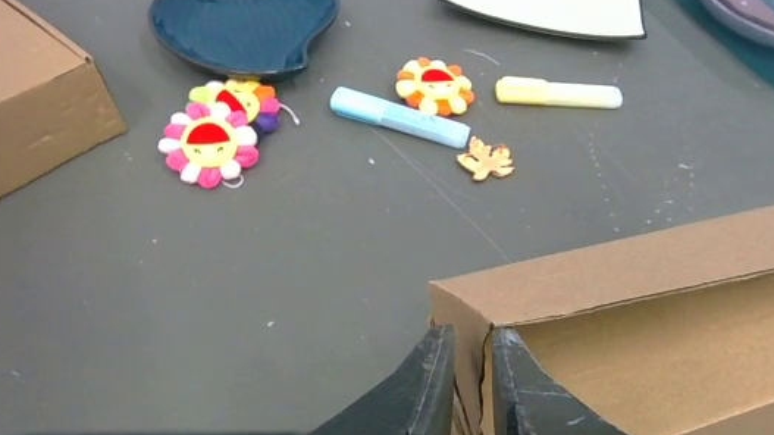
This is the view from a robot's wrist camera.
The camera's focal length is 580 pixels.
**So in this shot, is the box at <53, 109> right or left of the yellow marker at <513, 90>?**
Left.

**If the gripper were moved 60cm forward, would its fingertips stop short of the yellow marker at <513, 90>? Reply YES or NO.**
NO.

